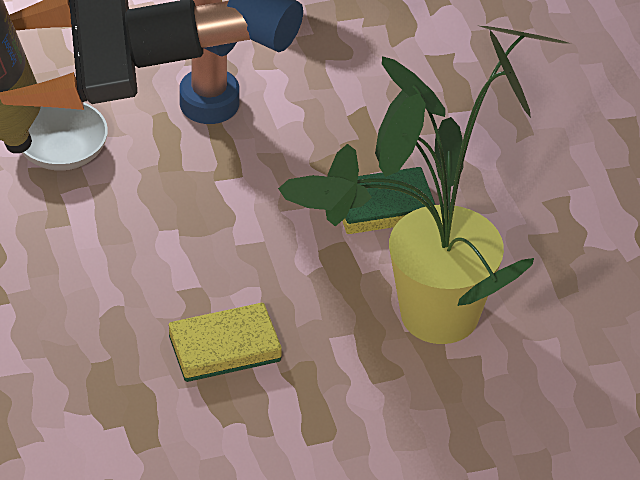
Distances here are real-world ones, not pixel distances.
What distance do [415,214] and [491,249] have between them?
0.100m

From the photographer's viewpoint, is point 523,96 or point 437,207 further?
point 437,207

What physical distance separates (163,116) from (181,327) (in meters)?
0.373

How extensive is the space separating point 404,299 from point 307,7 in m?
0.579

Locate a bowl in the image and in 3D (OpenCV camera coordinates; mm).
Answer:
(66, 137), at (-314, -127, 3000)

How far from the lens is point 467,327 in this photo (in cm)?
277.9

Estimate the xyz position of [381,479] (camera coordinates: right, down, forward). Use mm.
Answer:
(67, 263, 2656)

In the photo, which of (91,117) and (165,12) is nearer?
(165,12)

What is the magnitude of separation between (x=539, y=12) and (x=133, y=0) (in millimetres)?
535

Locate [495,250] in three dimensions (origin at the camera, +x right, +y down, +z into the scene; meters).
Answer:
(0.198, 0.012, 2.735)

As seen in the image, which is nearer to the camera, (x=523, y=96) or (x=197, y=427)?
(x=523, y=96)

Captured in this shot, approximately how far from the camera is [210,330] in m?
2.765

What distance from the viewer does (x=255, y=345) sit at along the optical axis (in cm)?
275.1

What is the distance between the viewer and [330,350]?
9.124 feet

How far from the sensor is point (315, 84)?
308.3 cm

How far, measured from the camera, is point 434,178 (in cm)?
268.4

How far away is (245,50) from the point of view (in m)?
3.123

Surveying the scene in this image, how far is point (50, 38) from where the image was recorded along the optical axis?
3129 millimetres
